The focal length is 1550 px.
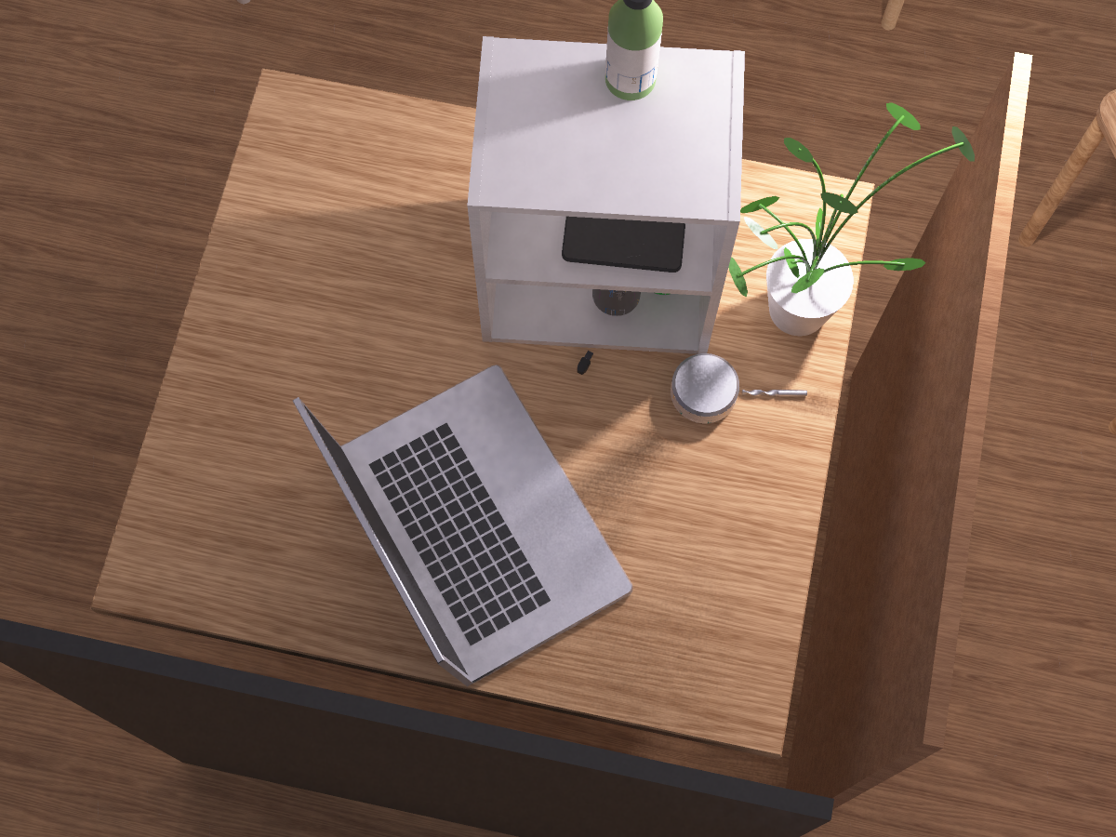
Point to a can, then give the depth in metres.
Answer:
[704,388], 1.948 metres

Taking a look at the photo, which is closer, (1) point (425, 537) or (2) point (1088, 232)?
(1) point (425, 537)

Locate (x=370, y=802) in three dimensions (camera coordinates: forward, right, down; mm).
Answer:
(2438, -294, 602)

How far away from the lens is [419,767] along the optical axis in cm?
178.0

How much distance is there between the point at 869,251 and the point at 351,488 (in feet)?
4.564

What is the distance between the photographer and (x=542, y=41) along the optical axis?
1.715 m

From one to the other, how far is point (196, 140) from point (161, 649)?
949mm

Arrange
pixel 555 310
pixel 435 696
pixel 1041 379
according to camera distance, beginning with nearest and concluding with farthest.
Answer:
pixel 555 310, pixel 435 696, pixel 1041 379

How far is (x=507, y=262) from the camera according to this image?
5.995 ft

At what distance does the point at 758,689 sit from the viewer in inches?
73.13

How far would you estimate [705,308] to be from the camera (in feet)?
6.239

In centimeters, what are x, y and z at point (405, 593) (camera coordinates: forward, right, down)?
(167.1, -16.5, 18.9)

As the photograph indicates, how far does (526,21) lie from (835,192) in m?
1.083

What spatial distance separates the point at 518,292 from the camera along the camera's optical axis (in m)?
2.016

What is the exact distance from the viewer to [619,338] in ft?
6.545

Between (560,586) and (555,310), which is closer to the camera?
(560,586)

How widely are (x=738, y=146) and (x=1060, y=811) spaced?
1.366 m

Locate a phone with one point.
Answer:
[624, 243]

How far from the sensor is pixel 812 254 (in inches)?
76.43
